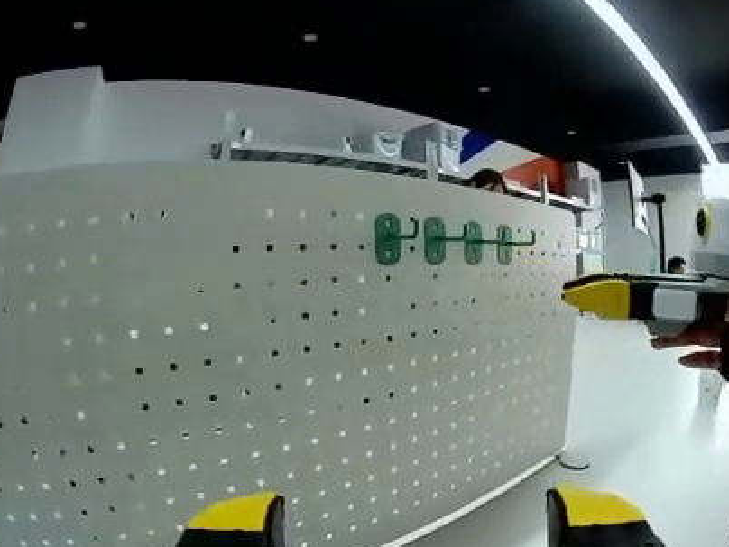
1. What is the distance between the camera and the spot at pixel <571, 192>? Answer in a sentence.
The z-distance from the camera to the spot at pixel <571, 192> is 169.7 inches.
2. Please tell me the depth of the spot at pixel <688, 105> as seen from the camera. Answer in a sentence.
In this image, the depth of the spot at pixel <688, 105> is roughly 94.2 inches.
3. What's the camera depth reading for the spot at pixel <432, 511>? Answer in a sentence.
Seen from the camera, the spot at pixel <432, 511> lies at a depth of 13.9 inches.
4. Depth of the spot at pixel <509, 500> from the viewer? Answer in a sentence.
Seen from the camera, the spot at pixel <509, 500> lies at a depth of 15.4 inches.
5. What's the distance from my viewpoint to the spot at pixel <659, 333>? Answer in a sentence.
Relative to the camera, the spot at pixel <659, 333> sits at a depth of 8.9 inches.
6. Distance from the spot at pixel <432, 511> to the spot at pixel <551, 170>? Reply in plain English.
Straight-line distance, the spot at pixel <551, 170> to the spot at pixel <432, 511>: 193.4 inches.
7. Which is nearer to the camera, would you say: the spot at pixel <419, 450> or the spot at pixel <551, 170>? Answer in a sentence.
Of the spot at pixel <419, 450> and the spot at pixel <551, 170>, the camera is closer to the spot at pixel <419, 450>.
